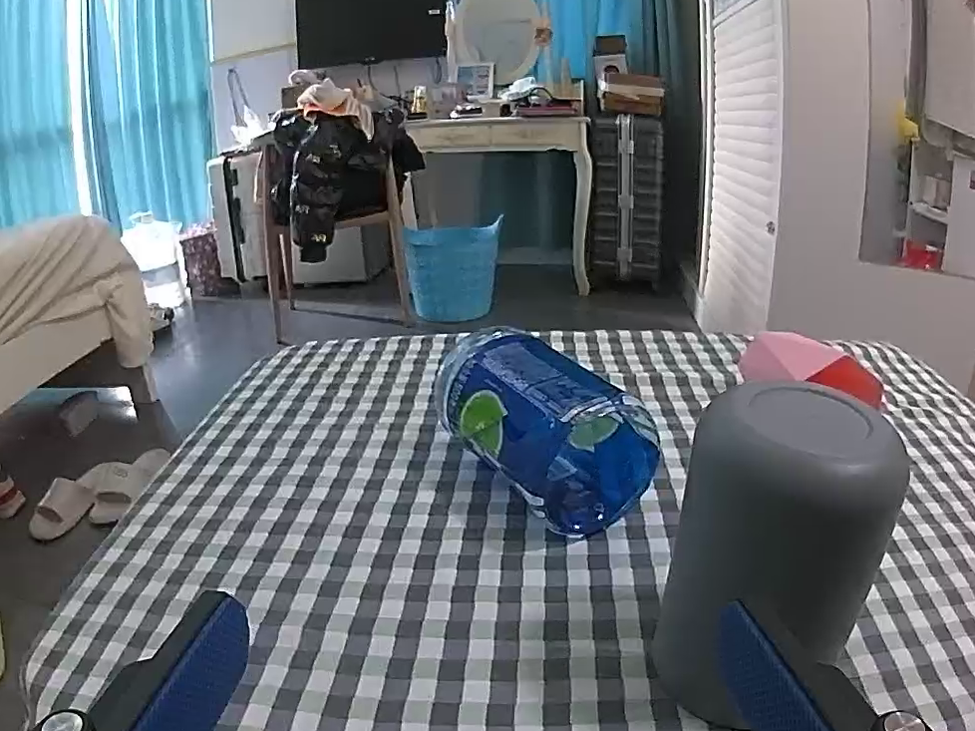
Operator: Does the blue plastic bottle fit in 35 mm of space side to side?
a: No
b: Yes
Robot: a
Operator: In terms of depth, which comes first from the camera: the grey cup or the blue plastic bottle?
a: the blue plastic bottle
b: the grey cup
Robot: b
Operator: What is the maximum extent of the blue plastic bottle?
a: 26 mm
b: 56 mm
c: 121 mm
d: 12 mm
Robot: c
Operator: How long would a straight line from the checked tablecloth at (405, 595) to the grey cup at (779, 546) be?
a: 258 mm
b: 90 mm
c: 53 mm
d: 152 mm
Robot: d
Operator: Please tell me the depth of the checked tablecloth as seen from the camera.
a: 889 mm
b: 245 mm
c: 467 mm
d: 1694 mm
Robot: b
